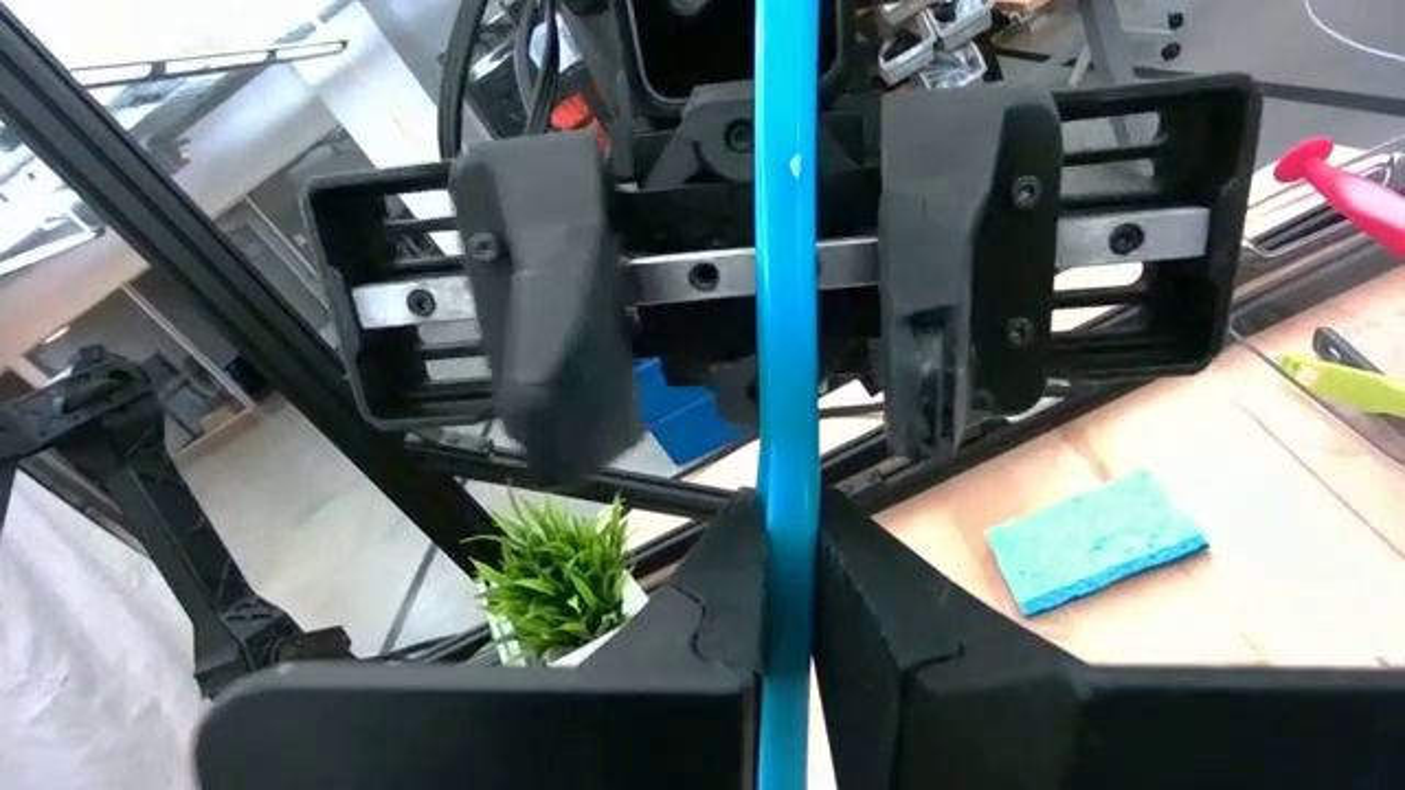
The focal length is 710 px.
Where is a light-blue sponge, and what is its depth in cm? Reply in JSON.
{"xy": [1114, 529], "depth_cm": 40.4}
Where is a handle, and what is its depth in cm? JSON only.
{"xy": [1364, 198], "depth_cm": 37.6}
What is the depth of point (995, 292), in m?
0.124
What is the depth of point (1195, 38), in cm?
289.7
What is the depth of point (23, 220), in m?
4.065
